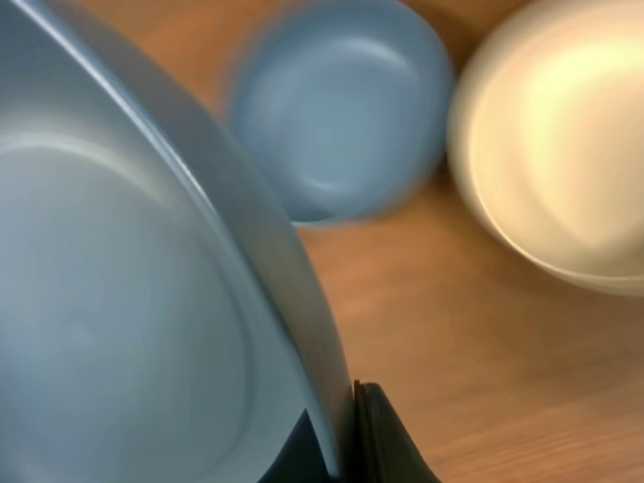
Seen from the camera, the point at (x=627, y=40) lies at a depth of 11.6 inches.
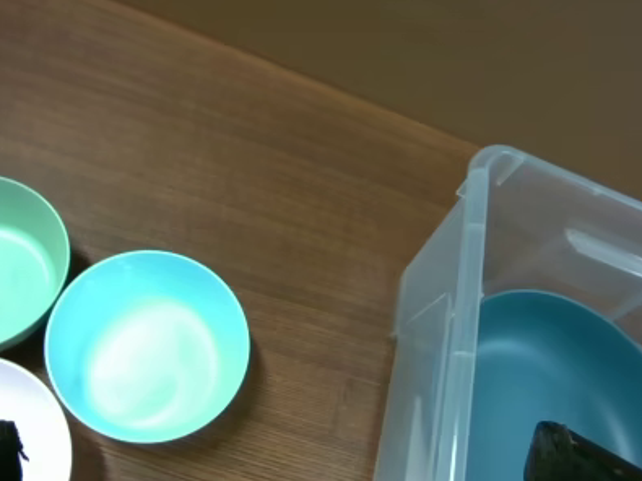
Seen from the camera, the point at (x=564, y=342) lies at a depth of 16.3 inches.
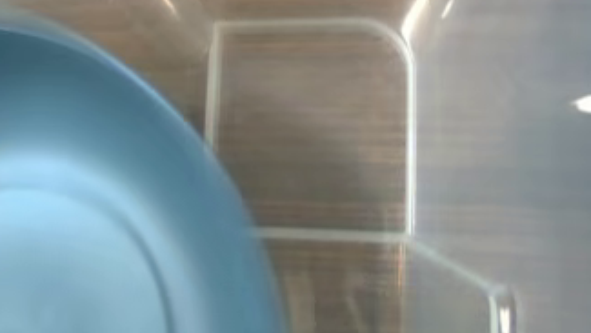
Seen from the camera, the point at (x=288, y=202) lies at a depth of 8.0 inches.
